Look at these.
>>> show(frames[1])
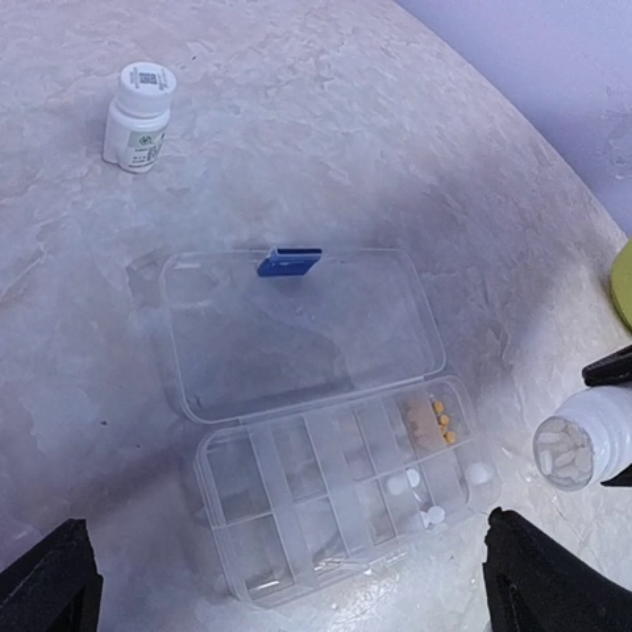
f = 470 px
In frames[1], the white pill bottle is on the right.
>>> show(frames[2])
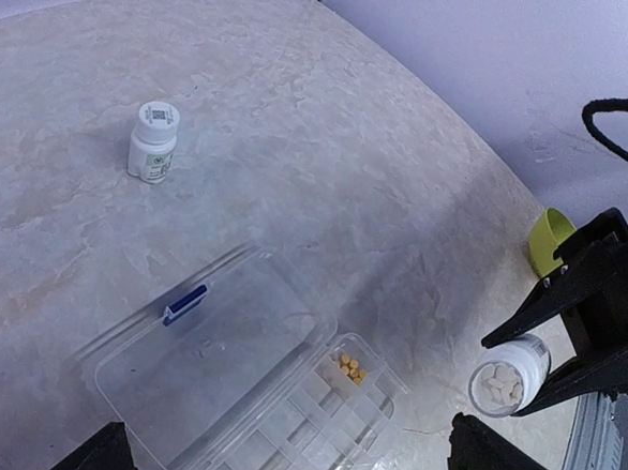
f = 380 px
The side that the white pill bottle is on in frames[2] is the right.
